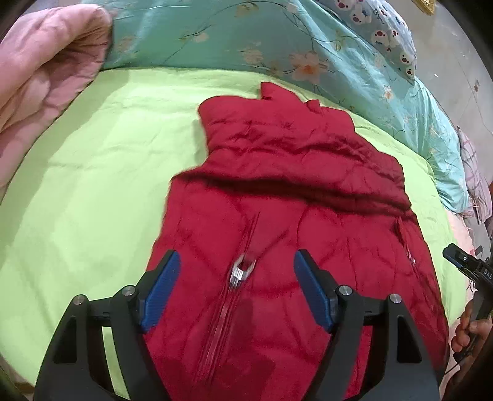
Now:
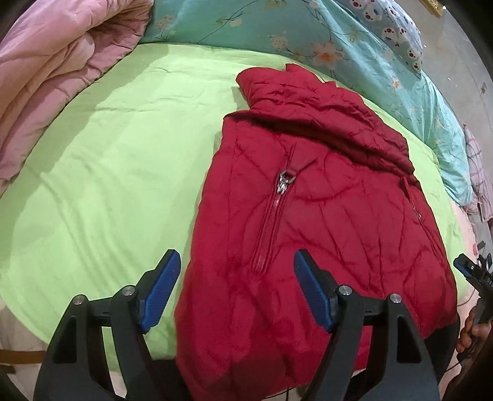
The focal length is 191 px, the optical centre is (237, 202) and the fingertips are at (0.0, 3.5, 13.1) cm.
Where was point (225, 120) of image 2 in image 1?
[173, 183]
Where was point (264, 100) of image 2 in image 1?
[222, 150]
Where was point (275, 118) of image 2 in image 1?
[233, 178]
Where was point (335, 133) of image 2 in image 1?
[314, 186]
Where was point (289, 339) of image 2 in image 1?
out of view
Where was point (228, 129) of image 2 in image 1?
[174, 198]
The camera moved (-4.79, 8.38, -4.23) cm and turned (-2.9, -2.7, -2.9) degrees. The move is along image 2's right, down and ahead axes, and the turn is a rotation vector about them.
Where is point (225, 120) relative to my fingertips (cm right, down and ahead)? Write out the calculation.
In image 1: (173, 183)
Lens distortion: too large to triangulate
Depth ~ 25.8 cm
Right of the camera ~ -1.7 cm
Down from the camera ~ -11.8 cm
Offset = (right, down, depth) - fingertips = (-1.7, -11.8, 25.8) - (0.0, 3.5, 13.1) = (-1.7, -15.3, 12.7) cm
If I closed now, would that point be between the fingertips? no
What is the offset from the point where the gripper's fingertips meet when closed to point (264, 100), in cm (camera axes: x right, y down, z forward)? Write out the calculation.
In image 1: (222, 150)
Lens distortion: too large to triangulate
Depth ~ 26.8 cm
Right of the camera ~ 4.2 cm
Down from the camera ~ -15.9 cm
Offset = (right, down, depth) - fingertips = (4.2, -15.9, 26.8) - (0.0, 3.5, 13.1) = (4.2, -19.4, 13.7) cm
If I closed now, would that point be between the fingertips? no
